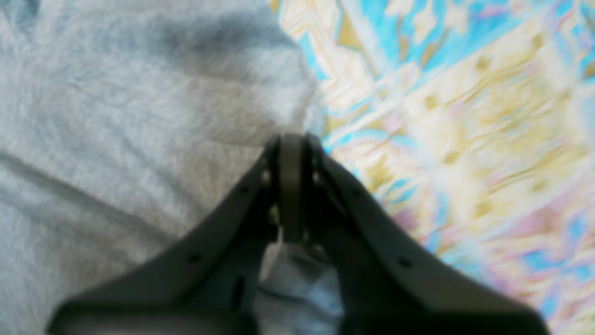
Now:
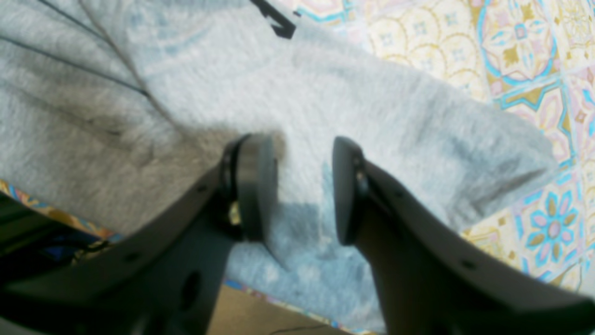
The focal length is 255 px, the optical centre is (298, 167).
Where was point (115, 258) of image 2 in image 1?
on the gripper
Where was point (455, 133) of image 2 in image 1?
out of view
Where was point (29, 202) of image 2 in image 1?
out of view
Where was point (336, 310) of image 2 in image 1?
out of view
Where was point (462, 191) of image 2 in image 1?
out of view
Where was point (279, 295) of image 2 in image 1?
out of view
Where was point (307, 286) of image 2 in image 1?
out of view
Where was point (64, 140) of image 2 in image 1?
out of view
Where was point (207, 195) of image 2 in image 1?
on the gripper
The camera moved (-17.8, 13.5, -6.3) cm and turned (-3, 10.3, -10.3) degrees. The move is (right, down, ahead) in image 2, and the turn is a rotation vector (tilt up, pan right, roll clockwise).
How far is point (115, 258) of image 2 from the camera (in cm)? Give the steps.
Match in image 1: it moves with the camera, so can't triangulate
Estimated depth ≈ 5.6 cm
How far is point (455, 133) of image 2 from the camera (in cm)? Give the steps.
Match in image 1: out of view, so can't triangulate
Estimated depth ≈ 17.5 cm
